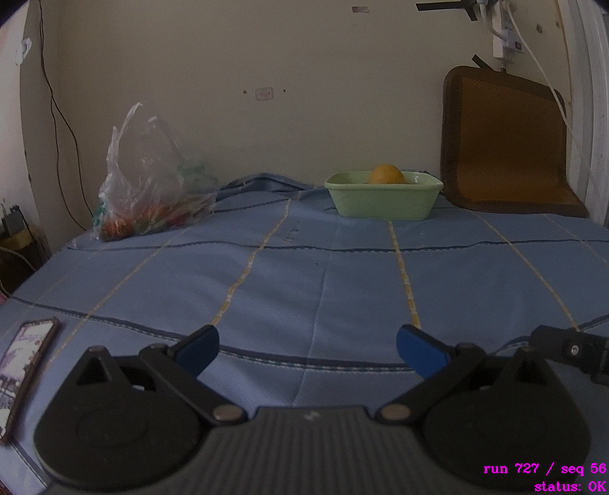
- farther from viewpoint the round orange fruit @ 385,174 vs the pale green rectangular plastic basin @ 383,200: The round orange fruit.
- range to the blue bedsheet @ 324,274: 10.4 inches.
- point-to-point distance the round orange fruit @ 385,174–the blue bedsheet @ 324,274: 10.0 inches.
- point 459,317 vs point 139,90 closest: Point 459,317.
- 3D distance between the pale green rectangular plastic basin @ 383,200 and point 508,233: 7.2 inches.
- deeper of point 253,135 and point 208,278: Point 253,135.
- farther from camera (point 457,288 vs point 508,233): Point 508,233.
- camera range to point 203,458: 1.7 inches.
